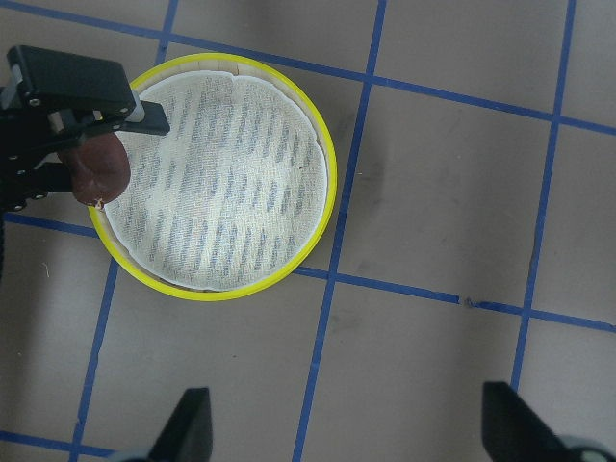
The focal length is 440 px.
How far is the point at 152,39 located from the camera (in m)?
0.513

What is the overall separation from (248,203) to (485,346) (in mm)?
326

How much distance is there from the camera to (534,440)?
0.112m

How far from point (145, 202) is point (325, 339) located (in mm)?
248

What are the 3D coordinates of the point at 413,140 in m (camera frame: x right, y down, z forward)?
(0.118, -0.105, 0.529)

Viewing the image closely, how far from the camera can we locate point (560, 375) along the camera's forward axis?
20.80 inches

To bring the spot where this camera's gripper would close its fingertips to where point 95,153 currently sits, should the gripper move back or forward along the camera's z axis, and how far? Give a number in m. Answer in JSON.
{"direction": "forward", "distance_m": 0.158}

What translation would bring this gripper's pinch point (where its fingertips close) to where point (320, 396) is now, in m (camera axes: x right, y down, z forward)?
(-0.003, 0.132, 0.350)

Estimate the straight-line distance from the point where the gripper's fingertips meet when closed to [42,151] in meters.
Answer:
0.217

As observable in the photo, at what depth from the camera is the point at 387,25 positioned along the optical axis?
0.532 meters

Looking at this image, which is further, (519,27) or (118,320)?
(519,27)

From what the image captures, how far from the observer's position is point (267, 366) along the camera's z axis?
50.7 cm

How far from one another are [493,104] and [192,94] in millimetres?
352

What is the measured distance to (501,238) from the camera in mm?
530

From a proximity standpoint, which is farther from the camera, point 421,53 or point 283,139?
point 421,53

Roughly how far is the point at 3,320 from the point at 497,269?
22.26 inches

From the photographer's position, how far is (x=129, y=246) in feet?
1.350

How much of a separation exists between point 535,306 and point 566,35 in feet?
1.104

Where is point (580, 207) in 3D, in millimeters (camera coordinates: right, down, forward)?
(324, -25, 538)

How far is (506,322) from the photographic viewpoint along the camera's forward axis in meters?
0.526

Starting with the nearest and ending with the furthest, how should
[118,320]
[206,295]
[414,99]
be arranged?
[206,295] → [118,320] → [414,99]

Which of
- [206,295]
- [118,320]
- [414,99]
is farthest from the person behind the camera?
[414,99]

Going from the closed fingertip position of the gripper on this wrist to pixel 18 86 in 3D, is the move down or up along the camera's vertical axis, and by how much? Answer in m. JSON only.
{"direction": "up", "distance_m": 0.128}

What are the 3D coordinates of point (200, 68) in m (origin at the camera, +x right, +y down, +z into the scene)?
(-0.104, -0.147, 0.410)

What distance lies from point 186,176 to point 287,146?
3.96 inches

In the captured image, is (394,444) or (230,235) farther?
(394,444)

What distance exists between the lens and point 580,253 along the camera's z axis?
21.08 inches
